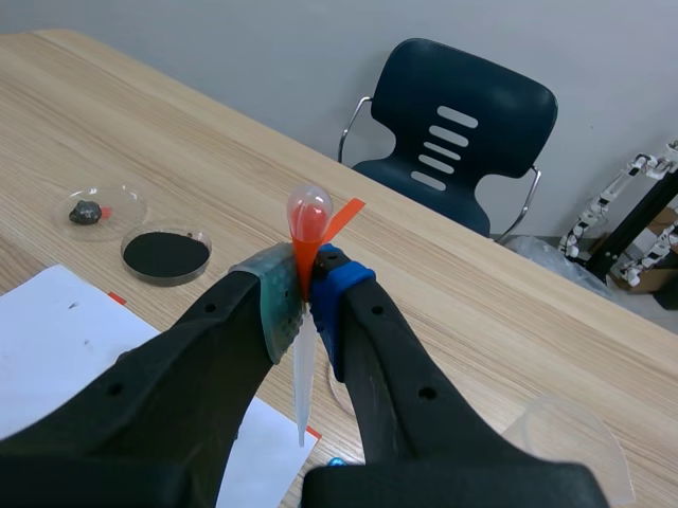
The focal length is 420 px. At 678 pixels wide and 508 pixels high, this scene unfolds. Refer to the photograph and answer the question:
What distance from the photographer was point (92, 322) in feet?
1.188

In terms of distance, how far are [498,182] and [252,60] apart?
998 millimetres

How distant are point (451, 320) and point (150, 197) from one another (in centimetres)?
38.1

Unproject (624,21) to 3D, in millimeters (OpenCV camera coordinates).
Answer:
(813, -672, 1191)

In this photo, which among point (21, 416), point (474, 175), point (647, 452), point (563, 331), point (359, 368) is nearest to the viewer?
point (359, 368)

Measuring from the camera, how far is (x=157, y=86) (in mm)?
684

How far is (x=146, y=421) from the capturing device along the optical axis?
61mm

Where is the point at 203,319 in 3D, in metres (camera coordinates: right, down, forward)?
(-0.028, 0.014, 0.083)

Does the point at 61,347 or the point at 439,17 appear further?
the point at 439,17

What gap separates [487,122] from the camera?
3.388 ft

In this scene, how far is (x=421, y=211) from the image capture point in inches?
23.95

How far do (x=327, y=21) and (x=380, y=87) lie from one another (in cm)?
21.8

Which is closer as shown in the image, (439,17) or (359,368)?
(359,368)

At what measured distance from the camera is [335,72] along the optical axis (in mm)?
1146

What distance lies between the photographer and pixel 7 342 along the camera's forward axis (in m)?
0.333

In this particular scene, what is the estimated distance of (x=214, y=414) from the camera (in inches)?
3.21

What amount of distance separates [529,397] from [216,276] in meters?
0.344
